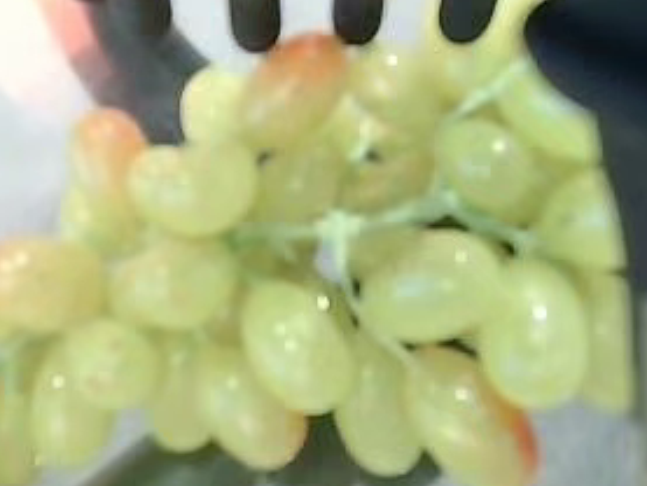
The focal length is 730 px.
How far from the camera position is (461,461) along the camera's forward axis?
15.1cm

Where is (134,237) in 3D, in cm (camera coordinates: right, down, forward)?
(-4.6, -0.1, 17.6)

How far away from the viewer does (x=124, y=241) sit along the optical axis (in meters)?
0.177

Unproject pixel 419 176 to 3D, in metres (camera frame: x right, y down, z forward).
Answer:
(0.021, -0.015, 0.164)

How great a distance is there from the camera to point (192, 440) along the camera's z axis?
0.183 m

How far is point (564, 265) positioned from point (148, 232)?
93mm

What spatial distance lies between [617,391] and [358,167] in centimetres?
7.3

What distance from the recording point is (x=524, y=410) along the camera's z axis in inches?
6.07

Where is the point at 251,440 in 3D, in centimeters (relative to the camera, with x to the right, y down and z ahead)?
(-1.6, 4.5, 16.4)

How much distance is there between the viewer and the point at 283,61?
158 mm

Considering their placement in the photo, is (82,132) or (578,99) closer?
(578,99)

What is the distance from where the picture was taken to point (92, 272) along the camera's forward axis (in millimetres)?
169

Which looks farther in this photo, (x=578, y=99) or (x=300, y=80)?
(x=300, y=80)

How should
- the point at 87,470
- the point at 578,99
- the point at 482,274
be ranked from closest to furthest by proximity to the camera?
the point at 578,99 < the point at 482,274 < the point at 87,470

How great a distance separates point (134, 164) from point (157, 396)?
54 mm

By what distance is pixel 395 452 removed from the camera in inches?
6.37

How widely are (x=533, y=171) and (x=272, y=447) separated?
8.3 cm

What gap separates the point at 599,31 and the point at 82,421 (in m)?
0.146

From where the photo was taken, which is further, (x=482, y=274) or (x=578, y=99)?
(x=482, y=274)

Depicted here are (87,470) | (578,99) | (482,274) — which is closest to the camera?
(578,99)

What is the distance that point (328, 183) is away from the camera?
0.167 m

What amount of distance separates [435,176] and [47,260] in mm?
90

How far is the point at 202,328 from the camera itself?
0.170 m
